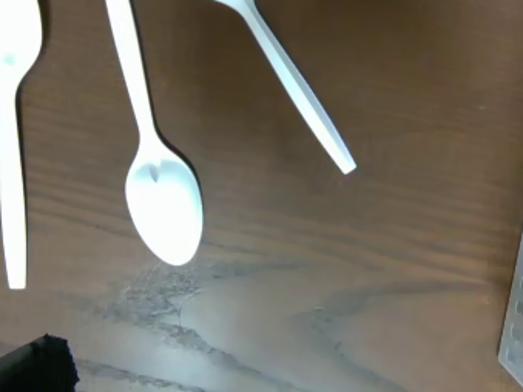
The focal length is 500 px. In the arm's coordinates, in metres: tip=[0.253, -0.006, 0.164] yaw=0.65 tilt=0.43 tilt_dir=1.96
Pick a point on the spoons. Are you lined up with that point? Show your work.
Spoons: pixel (162, 202)
Spot straight below the gripper: (262, 238)
Error right in the image ≈ -0.052 m
Error up in the image ≈ 0.019 m
Image right, in the arm's axes = (cos(yaw), sin(yaw)) = (cos(0.65), sin(0.65)) = (0.796, 0.605)
Image up, in the arm's axes = (-sin(yaw), cos(yaw)) = (-0.605, 0.796)
Move = error right × image right + error up × image up = -0.052 × (0.796, 0.605) + 0.019 × (-0.605, 0.796) = (-0.053, -0.016) m
Goal = tip + move = (0.253, -0.006) + (-0.053, -0.016) = (0.200, -0.022) m
Distance to move = √((-0.053)² + (-0.016)²) = 0.055 m
Lined up (within 0.02 m)? 0.055 ≥ 0.02, so no
